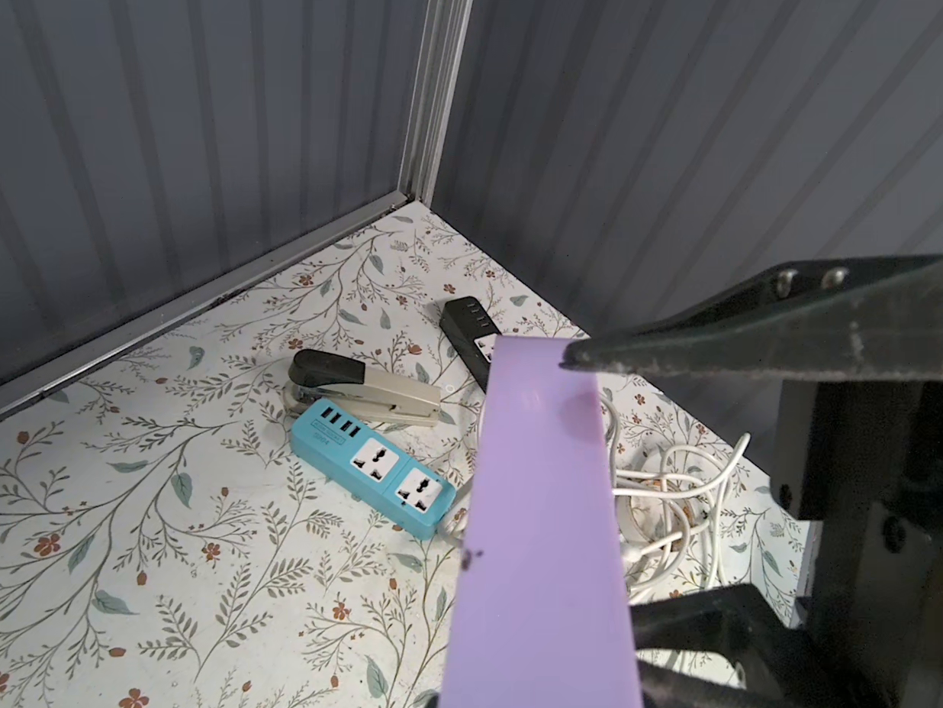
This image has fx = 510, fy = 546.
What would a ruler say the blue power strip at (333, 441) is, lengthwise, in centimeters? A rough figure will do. close to 16 cm
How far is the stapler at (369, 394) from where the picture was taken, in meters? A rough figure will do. Approximately 0.51 m.
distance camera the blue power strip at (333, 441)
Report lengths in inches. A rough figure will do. It's roughly 19 in from the lens.
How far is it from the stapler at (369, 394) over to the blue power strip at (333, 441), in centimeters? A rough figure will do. I get 6 cm.
